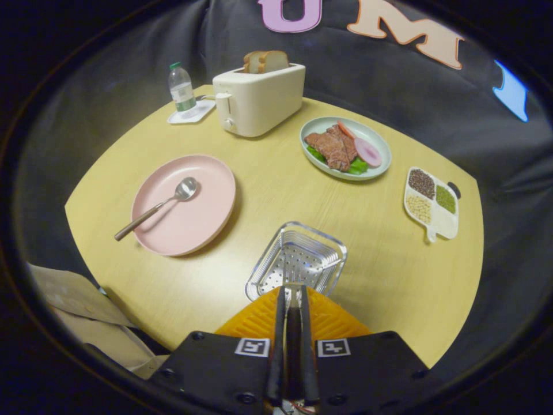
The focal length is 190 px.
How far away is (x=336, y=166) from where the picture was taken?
313 millimetres

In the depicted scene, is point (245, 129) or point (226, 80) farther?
point (245, 129)

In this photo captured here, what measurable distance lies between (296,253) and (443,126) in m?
0.622

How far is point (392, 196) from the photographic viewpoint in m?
0.324

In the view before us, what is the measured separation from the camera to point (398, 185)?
0.336 metres

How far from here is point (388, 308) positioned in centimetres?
22.8

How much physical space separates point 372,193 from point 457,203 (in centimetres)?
22.8

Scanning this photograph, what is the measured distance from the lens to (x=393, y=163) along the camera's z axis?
0.367 meters

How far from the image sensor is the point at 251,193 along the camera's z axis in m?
0.344

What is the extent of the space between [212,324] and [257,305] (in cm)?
20.6

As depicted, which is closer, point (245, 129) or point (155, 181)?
point (155, 181)

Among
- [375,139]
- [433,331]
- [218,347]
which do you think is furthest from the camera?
[375,139]

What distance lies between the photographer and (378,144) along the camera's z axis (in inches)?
14.85

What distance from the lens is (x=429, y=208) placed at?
28.5 cm

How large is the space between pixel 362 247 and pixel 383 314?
0.466 ft

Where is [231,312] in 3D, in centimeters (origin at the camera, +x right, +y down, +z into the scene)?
(-7.4, 18.2, 24.2)

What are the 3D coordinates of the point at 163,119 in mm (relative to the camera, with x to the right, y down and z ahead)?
(-401, -348, 497)

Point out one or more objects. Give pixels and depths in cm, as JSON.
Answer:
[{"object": "spoon", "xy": [168, 203], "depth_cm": 32.9}, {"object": "plate", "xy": [197, 230], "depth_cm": 30.0}, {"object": "holder", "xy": [298, 260], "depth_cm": 26.6}]
